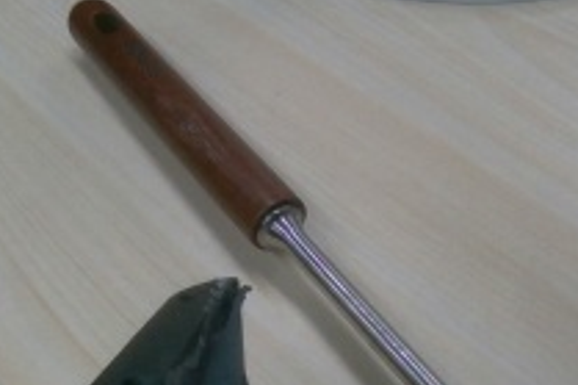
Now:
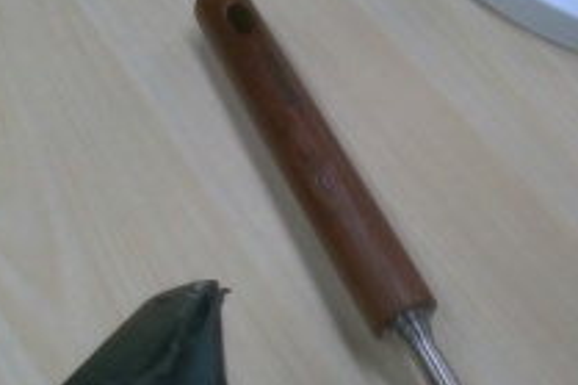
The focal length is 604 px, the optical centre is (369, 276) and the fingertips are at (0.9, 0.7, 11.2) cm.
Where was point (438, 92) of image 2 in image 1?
[300, 55]
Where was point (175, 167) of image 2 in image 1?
[70, 159]
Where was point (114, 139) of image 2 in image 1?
[13, 148]
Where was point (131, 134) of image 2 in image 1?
[27, 141]
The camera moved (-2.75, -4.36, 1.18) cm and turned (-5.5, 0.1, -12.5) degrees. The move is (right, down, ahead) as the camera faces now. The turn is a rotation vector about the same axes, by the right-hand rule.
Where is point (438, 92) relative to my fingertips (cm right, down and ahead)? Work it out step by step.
Match in image 1: (300, 55)
Lens distortion: small
Corrected for the turn = (300, 55) rotated by (5.5, -0.1, 12.5) degrees = (354, -23)
Disparity in y = -23 - 92 = -115 px
Pixels from centre = -23 - 276 = -299 px
Depth = (focal length * move down - pixels from centre * move ahead) / disparity = (604 * (-4.36) - (-299) * 1.18) / (-115) = (-2633.44 - (-352.82)) / (-115) = -2280.62 / (-115) = 19.8 cm
Right of the camera = (x - centre x) * depth / focal length = (438 - 369) * 19.8 / 604 = 2.3 cm
Down from the camera = (y - centre y) * depth / focal length = (92 - 276) * 19.8 / 604 = -6.0 cm
From the fingertips = (right, down, depth) - fingertips = (2.3, -6.0, 19.8) - (0.9, 0.7, 11.2) = (1.4, -6.7, 8.6) cm
Between the fingers? no
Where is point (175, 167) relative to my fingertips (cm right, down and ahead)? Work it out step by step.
Match in image 1: (70, 159)
Lens distortion: small
Corrected for the turn = (70, 159) rotated by (5.5, -0.1, 12.5) degrees = (100, 33)
Disparity in y = 33 - 167 = -134 px
Pixels from centre = 33 - 276 = -243 px
Depth = (focal length * move down - pixels from centre * move ahead) / disparity = (604 * (-4.36) - (-243) * 1.18) / (-134) = (-2633.44 - (-286.74)) / (-134) = -2346.7 / (-134) = 17.5 cm
Right of the camera = (x - centre x) * depth / focal length = (175 - 369) * 17.5 / 604 = -5.6 cm
Down from the camera = (y - centre y) * depth / focal length = (167 - 276) * 17.5 / 604 = -3.2 cm
From the fingertips = (right, down, depth) - fingertips = (-5.6, -3.2, 17.5) - (0.9, 0.7, 11.2) = (-6.5, -3.9, 6.3) cm
Between the fingers? no
